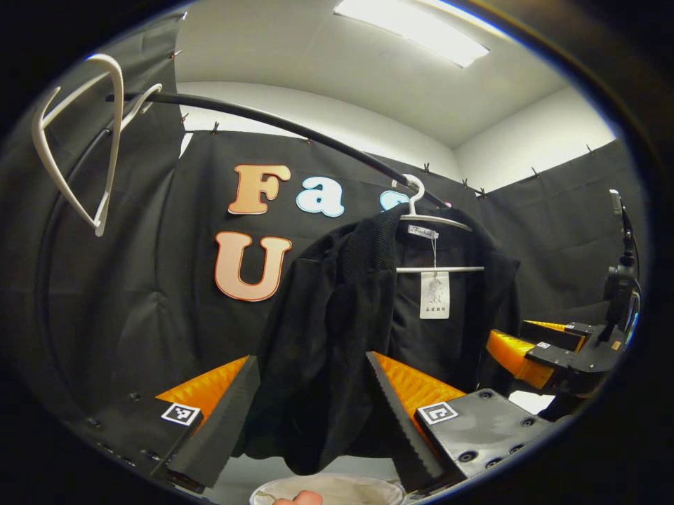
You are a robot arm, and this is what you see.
- Distance between the black rail located at <288, 123> and the paper tag located at <434, 295> please
Use a full sentence.
- The distance from the black rail located at <288, 123> to the paper tag located at <434, 295> is 35.7 cm.
- Is the black rail located at <288, 123> or is pixel <458, 331> the farther one from the camera? Use a full sentence.
- Between the black rail located at <288, 123> and pixel <458, 331>, the more distant from the lens is pixel <458, 331>.
- Give the depth of the black jacket located at <340, 337> relative to the camera. Use a full sentence.
- From the lens, the black jacket located at <340, 337> is about 30.9 cm away.
- Say the depth of the paper tag located at <434, 295>. Use a full sentence.
- The paper tag located at <434, 295> appears at a camera distance of 32.9 cm.
